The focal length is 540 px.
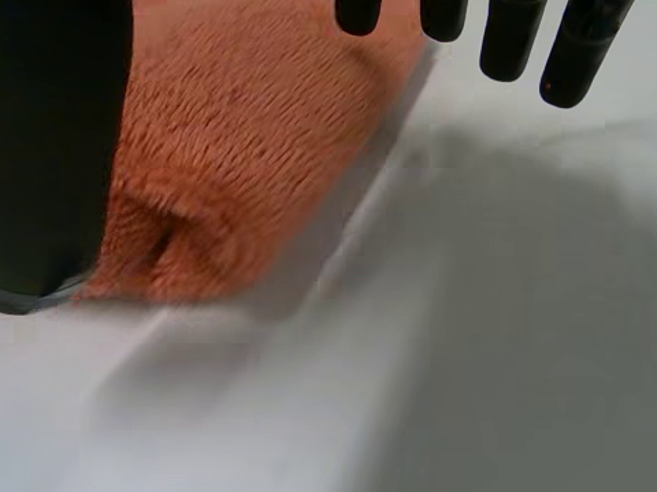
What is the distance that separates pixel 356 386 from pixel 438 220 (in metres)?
0.064

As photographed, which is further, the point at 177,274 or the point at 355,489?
the point at 177,274

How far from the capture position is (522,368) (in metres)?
0.120

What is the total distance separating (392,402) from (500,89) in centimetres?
16.7

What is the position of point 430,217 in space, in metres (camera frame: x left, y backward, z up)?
(-0.031, -0.166, 0.009)

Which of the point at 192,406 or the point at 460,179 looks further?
the point at 460,179

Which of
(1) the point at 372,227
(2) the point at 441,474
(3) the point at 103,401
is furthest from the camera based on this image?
(1) the point at 372,227

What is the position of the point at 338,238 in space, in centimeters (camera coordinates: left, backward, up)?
(-0.3, -16.3, 0.2)

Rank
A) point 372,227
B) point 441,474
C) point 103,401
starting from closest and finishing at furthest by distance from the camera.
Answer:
1. point 441,474
2. point 103,401
3. point 372,227

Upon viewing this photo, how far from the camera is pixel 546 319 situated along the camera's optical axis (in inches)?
5.11

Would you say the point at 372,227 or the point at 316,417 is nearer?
the point at 316,417

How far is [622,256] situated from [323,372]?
8.6 centimetres

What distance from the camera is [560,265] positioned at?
0.143 m

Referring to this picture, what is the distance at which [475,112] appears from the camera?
0.219 m

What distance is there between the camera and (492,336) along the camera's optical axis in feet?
0.419

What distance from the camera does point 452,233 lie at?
0.521 feet

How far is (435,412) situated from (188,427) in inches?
2.15

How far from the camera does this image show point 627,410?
0.109m

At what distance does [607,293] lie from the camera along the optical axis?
13.4 cm

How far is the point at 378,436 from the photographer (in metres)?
0.113

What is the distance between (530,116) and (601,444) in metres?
0.142

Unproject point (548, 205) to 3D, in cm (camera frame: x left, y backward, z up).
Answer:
(-6.8, -16.4, 1.2)
